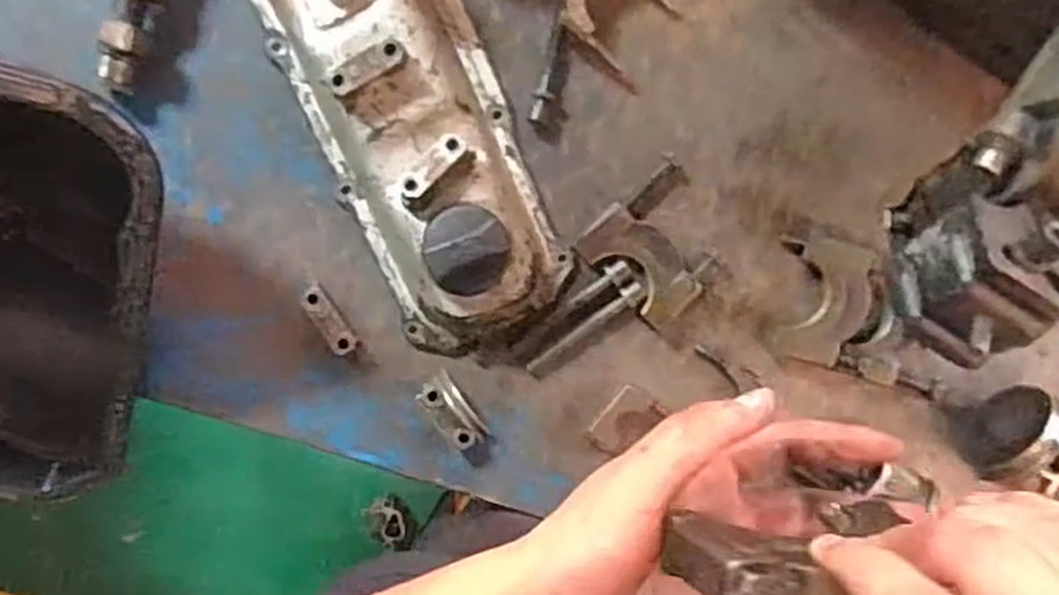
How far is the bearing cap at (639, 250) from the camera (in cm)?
67.3
